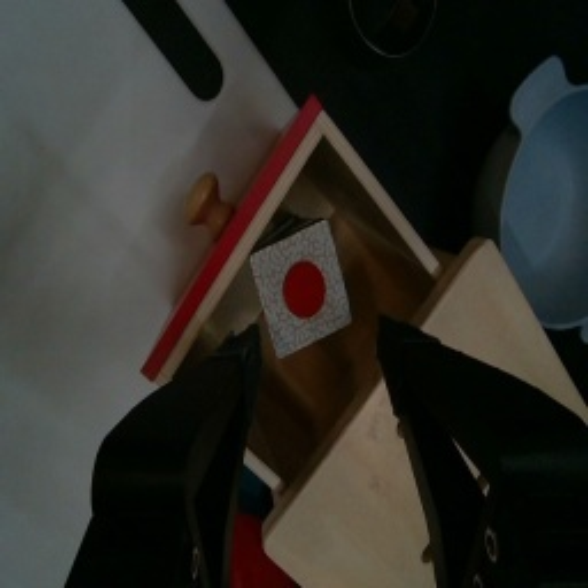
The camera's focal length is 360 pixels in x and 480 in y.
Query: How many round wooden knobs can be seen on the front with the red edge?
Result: There is one round wooden knob.
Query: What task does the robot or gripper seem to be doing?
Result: It seems to be putting a small patterned block into a wooden container or taking it out.
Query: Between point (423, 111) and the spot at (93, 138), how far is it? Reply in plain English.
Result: Around 22.8 centimetres, point to point.
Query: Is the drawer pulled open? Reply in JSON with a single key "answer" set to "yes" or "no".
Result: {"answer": "yes"}
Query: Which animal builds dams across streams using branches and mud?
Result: The beaver
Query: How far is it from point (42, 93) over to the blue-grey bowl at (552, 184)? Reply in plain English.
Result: Best guess: 38.2 centimetres.
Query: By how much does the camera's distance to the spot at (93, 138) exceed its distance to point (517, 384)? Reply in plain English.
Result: Just about 13.0 centimetres.
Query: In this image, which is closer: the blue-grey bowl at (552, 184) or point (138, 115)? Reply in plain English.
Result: It's point (138, 115).
